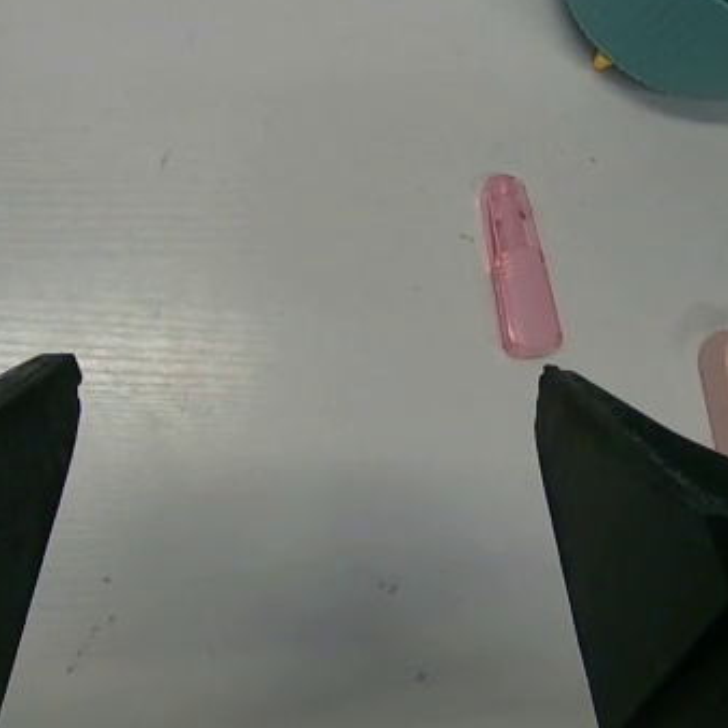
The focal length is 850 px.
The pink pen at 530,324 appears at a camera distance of 14.9 inches.
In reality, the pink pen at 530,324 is 1.0 inches wide.
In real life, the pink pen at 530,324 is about 3.4 inches long.
